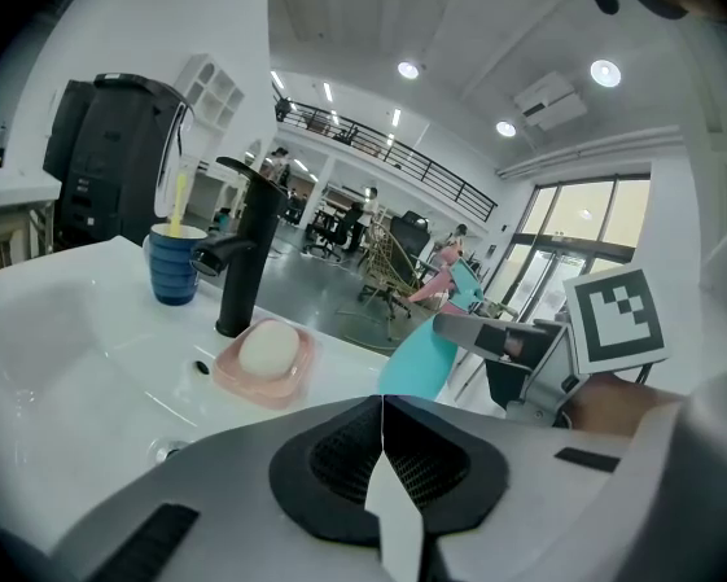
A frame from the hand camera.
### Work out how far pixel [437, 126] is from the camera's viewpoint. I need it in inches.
Estimated at 171.5 inches.

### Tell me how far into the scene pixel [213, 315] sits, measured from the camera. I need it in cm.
23.1 centimetres or so.

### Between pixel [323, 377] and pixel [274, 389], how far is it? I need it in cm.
Close to 6.6 centimetres.

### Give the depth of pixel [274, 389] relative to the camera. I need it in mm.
That's 175 millimetres.

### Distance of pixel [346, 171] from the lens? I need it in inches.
Approximately 199.8 inches.

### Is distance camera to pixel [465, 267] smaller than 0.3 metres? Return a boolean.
True

